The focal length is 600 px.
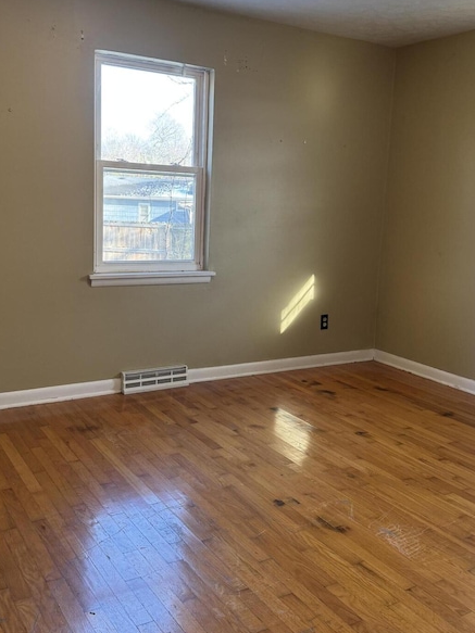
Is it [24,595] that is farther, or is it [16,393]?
[16,393]

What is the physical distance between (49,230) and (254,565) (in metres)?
2.34

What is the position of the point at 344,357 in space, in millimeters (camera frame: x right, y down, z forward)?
(900, 342, 5094)

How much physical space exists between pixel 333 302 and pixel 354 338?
0.42 m

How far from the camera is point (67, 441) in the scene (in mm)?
3238

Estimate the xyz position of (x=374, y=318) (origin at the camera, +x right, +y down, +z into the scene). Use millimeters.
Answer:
(1186, 12, 5200)

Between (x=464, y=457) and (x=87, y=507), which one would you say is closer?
(x=87, y=507)

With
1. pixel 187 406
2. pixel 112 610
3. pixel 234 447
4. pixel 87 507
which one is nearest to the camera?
pixel 112 610

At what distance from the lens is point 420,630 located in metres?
1.94

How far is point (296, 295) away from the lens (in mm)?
4735

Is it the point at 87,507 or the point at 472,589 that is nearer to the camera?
the point at 472,589

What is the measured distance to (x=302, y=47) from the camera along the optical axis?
435 cm

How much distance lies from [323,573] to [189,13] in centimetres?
342

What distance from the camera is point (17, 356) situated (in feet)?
12.0

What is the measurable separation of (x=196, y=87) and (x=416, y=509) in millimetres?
2984

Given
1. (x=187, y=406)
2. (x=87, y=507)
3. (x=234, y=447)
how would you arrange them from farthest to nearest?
(x=187, y=406)
(x=234, y=447)
(x=87, y=507)

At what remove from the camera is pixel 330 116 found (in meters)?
4.61

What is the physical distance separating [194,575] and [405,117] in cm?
393

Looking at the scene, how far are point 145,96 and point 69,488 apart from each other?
8.19 ft

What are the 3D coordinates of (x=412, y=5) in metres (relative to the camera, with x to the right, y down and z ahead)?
(1.10, -1.95, 3.64)

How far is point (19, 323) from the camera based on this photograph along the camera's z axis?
3632mm

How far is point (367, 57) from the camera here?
15.3 ft

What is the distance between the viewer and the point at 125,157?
3840mm
